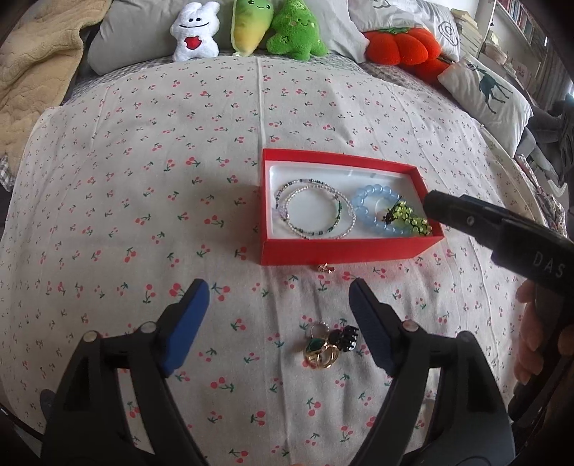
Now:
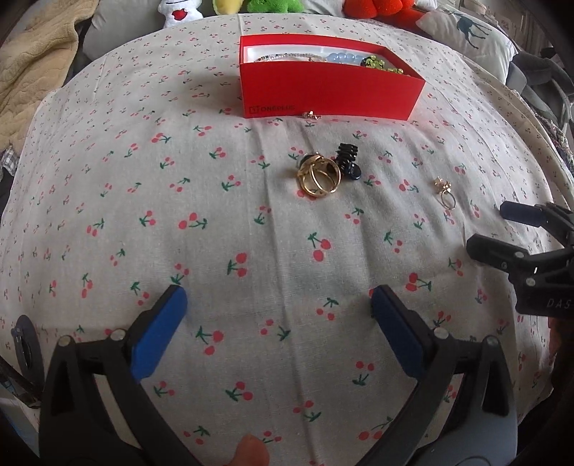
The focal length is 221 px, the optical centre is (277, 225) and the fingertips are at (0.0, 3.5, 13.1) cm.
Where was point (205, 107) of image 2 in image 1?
[220, 244]
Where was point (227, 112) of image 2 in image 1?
[243, 254]
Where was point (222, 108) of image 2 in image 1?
[238, 247]
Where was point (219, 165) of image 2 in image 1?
[240, 339]
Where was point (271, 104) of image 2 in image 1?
[289, 261]
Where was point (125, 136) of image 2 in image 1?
[135, 262]
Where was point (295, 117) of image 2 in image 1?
[309, 270]
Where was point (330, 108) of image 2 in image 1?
[345, 259]
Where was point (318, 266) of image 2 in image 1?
[310, 418]
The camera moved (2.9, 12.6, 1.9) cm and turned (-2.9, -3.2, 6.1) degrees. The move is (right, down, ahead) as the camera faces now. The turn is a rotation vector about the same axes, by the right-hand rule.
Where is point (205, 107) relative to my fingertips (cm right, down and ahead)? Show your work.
Match in image 1: (220, 244)
Lens distortion: too large to triangulate
Depth by eye ~ 18.1 cm
Right of the camera ~ -6.8 cm
Down from the camera ~ -11.3 cm
From the fingertips = (right, down, depth) - fingertips = (-6.8, -11.3, 18.1) - (0.0, 3.5, 13.1) = (-6.8, -14.8, 5.0) cm
If I closed now, would that point be between the fingertips? no
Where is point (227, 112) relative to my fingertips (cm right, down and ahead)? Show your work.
Match in image 1: (243, 254)
Lens distortion: too large to triangulate
Depth by eye ~ 18.0 cm
Right of the camera ~ -4.5 cm
Down from the camera ~ -10.4 cm
From the fingertips = (right, down, depth) - fingertips = (-4.5, -10.4, 18.0) - (0.0, 3.5, 13.1) = (-4.5, -13.9, 4.9) cm
If I closed now, would that point be between the fingertips? no
